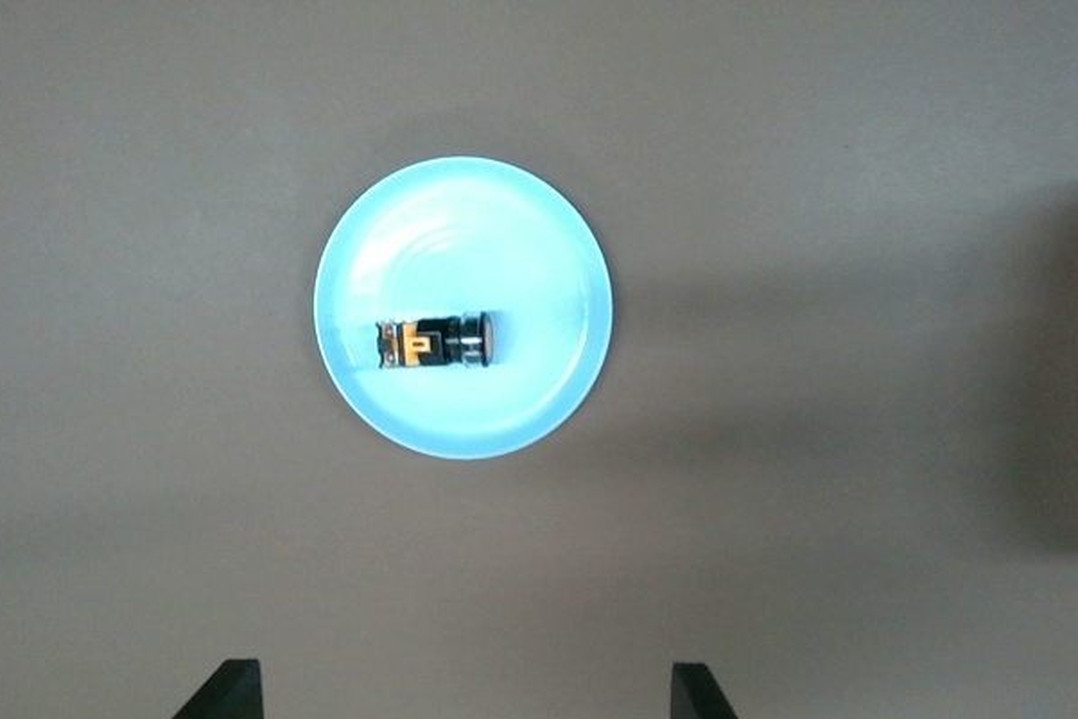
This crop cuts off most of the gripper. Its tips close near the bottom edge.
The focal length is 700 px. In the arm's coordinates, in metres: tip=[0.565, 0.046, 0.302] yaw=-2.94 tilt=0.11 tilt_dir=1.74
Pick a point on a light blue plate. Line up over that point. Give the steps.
Light blue plate: pixel (451, 237)
Where the gripper would land: (495, 442)
Error right in the image ≈ -0.024 m
Error up in the image ≈ 0.132 m
Image right, in the arm's axes = (cos(yaw), sin(yaw)) = (cos(-2.94), sin(-2.94)) = (-0.980, -0.200)
Image up, in the arm's axes = (-sin(yaw), cos(yaw)) = (0.200, -0.980)
Move = error right * image right + error up * image up = -0.024 * (-0.980, -0.200) + 0.132 * (0.200, -0.980) = (0.050, -0.125) m
Target = tip + move = (0.565, 0.046) + (0.050, -0.125) = (0.615, -0.079) m
Distance to move = sqrt(0.050^2 + (-0.125)^2) = 0.135 m
Lined up before moving (within 0.02 m)? 0.135 >= 0.02, so no
